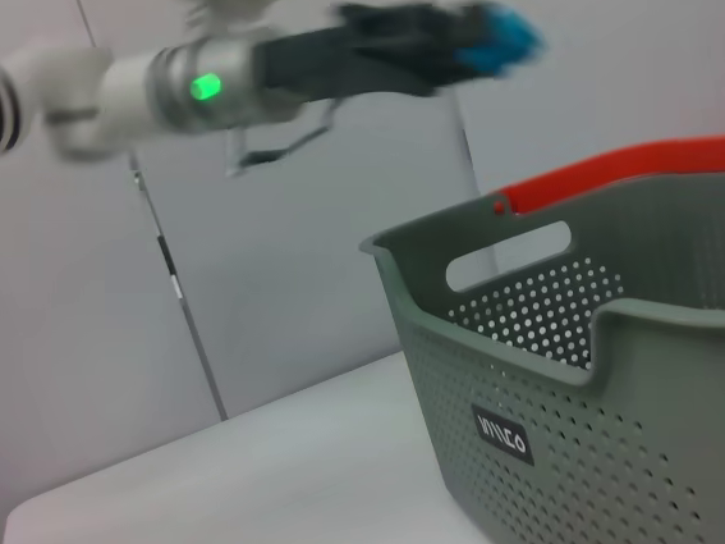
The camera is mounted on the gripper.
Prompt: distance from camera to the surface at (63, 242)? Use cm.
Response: About 79.8 cm from the camera.

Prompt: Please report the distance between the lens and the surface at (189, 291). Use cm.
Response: Close to 84.4 cm.

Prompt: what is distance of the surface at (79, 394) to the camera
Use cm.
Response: Close to 82.6 cm.

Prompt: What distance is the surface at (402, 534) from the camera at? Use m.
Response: That's 0.556 m.

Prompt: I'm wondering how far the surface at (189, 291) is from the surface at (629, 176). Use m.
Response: Looks like 0.470 m.

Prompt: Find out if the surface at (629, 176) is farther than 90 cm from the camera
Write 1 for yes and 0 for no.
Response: 0

